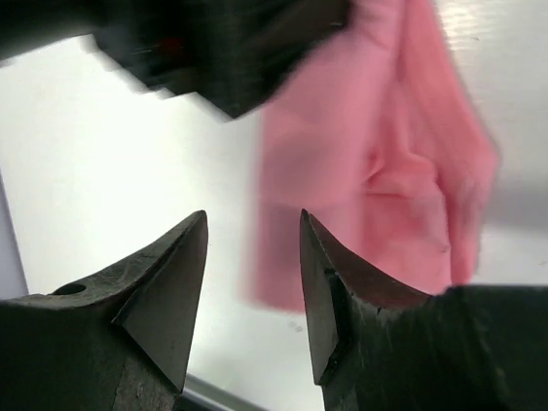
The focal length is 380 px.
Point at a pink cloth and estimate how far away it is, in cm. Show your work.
Location: (376, 142)
Edges: (265, 119), (487, 137)
Span in the image = sqrt((487 - 265)^2 + (137 - 119)^2) = 223 px
Actual span ≈ 10.5 cm
Depth = focal length * actual span / span in the image = 380 * 10.5 / 223 = 17.9 cm
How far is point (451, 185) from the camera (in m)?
0.184
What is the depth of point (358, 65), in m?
0.174
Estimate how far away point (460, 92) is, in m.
0.176
